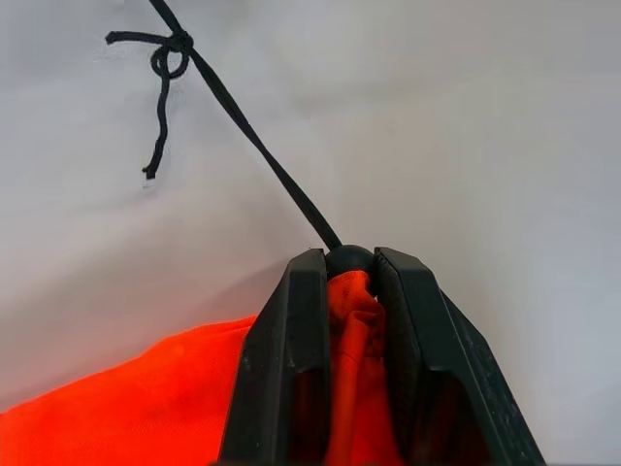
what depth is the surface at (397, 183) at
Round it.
Close to 12 centimetres.
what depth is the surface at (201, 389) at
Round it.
Close to 9 centimetres.
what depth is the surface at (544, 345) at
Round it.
Close to 10 centimetres.
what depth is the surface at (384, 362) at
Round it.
Close to 8 centimetres.
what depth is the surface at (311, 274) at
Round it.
Close to 8 centimetres.
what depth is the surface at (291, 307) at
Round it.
Close to 7 centimetres.
